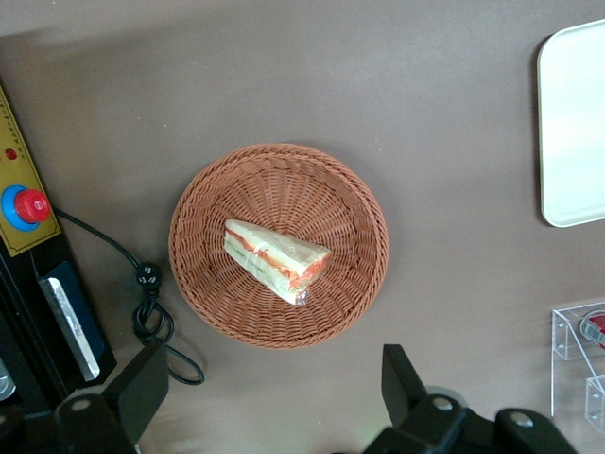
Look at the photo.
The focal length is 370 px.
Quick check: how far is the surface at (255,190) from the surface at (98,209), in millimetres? That's roughly 231 millimeters.
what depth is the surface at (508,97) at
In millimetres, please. Looks like 488 millimeters.
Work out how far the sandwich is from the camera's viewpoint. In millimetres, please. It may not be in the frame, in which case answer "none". The depth is 446 millimeters.
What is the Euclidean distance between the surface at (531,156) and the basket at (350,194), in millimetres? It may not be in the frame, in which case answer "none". Best guess: 267 millimeters.
